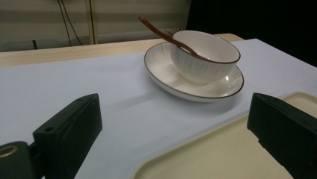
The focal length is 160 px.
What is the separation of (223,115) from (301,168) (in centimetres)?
19.7

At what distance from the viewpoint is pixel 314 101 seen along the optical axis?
0.306 meters

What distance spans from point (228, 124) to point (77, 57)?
325mm

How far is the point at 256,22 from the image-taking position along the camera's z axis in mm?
1116

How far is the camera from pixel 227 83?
29.2 cm

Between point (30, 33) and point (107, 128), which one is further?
point (30, 33)

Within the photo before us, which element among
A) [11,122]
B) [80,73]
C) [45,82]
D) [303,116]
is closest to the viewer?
[303,116]

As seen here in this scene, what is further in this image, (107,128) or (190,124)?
(190,124)

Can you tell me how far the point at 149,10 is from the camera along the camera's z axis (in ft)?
4.962

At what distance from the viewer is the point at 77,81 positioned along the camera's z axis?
0.262 meters

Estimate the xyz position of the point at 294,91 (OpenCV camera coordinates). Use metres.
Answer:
(0.286, 0.004, 0.339)

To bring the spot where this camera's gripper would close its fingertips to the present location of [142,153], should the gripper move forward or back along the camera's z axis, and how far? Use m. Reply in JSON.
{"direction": "forward", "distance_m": 0.073}

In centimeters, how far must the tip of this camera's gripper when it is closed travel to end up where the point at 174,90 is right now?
12.2

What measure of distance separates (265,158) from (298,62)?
1.333 feet

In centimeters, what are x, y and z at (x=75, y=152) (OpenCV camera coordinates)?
(-3.4, 2.6, 6.6)

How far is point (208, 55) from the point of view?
0.316 meters

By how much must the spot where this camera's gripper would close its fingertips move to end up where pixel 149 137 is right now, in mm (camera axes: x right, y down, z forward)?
(-21, 53, 90)

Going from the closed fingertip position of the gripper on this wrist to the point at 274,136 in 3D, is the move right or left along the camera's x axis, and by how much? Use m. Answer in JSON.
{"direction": "right", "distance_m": 0.044}

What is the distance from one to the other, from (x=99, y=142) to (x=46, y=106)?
0.094m

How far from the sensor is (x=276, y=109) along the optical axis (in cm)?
7.3

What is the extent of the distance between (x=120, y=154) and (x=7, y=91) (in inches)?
7.30

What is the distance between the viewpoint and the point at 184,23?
1832 mm

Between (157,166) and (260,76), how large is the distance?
324mm

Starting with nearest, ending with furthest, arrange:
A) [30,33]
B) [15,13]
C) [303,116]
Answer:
[303,116] → [15,13] → [30,33]

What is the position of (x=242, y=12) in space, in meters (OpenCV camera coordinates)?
(0.615, -0.567, 1.178)

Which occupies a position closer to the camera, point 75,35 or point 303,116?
point 303,116

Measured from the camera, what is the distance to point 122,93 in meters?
0.257
